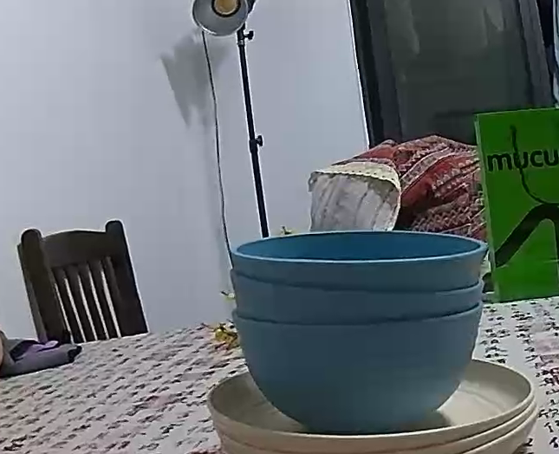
Next, the distance between pixel column 149, row 205 and pixel column 325, row 343.
(A) 0.9 m
(B) 1.7 m
(C) 0.5 m
B
Which is at less depth: pixel column 6, row 103 or pixel column 149, row 205?
(A) pixel column 149, row 205
(B) pixel column 6, row 103
B
i need the depth for pixel column 40, row 326
(A) 1.3 m
(B) 0.8 m
(C) 2.2 m
A
ok so pixel column 458, row 43 and pixel column 211, row 338, which one is further away from the camera in this shot
(A) pixel column 458, row 43
(B) pixel column 211, row 338
A
How far does the camera sit from pixel column 248, row 125?
(A) 2.3 m
(B) 8.2 m
(C) 3.5 m
(D) 5.4 m
A
How far off is pixel column 325, row 343 from whoever took this picture?
(A) 0.5 m
(B) 0.2 m
(C) 0.1 m
(D) 0.3 m
D
